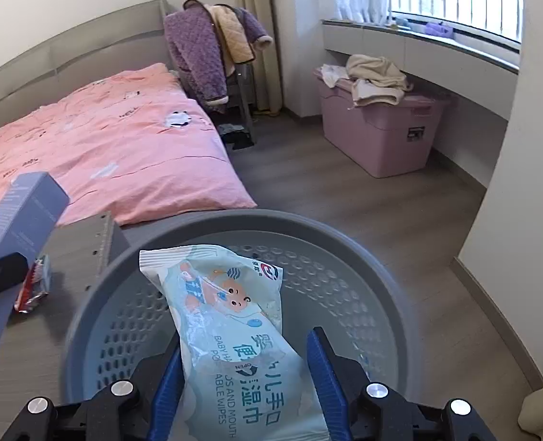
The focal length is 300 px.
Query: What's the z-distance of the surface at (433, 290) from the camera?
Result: 92.2 cm
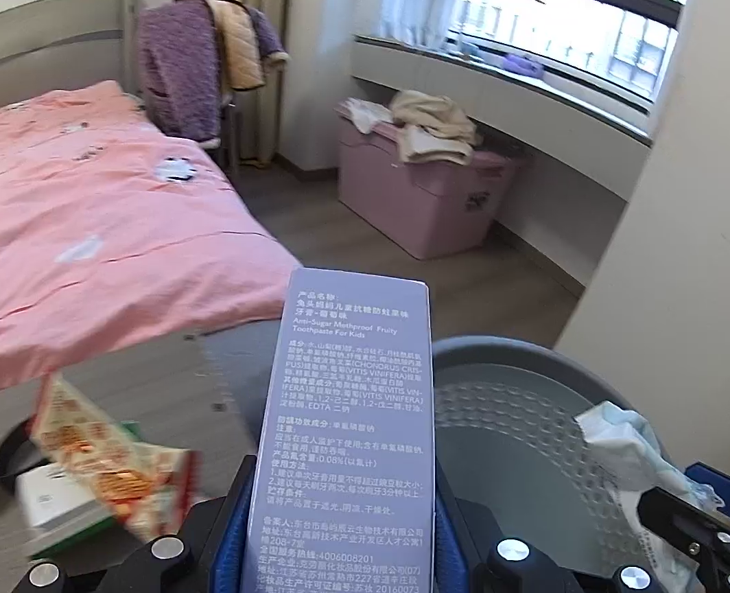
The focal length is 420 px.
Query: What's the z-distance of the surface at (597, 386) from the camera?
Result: 28.0 cm
